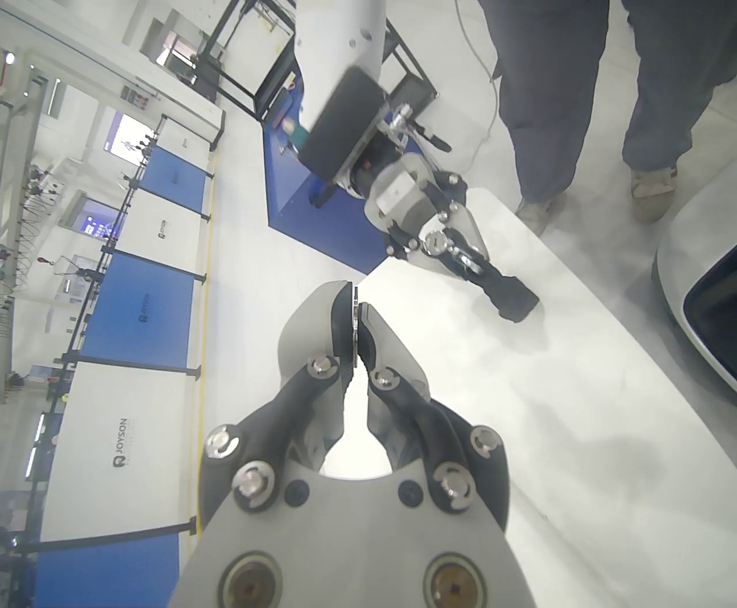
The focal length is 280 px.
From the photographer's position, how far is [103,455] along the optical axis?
7.294ft

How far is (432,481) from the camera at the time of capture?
0.060 meters

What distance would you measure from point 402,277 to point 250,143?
180.01 inches

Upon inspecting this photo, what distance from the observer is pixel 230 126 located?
5.479 meters

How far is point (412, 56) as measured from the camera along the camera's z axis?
1441 mm

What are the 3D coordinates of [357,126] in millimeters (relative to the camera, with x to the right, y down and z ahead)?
(0, -111, 170)

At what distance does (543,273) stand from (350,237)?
53.5 centimetres

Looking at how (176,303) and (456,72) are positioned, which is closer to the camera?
(456,72)

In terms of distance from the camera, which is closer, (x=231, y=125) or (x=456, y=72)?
(x=456, y=72)

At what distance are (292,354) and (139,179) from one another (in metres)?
5.650

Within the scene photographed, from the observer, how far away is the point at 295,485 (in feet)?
0.199

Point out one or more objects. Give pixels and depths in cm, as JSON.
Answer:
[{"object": "white table", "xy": [577, 402], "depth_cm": 33.8}, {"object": "key", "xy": [356, 316], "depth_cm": 12.4}, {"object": "lock", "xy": [509, 296], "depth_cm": 22.2}]

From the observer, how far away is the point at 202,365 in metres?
3.144

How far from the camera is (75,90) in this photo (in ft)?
14.442

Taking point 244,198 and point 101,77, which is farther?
point 101,77

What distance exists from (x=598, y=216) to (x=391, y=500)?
1.232 meters

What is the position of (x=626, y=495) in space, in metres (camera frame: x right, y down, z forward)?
(0.303, 0.216, 0.279)

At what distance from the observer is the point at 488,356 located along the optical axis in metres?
0.432
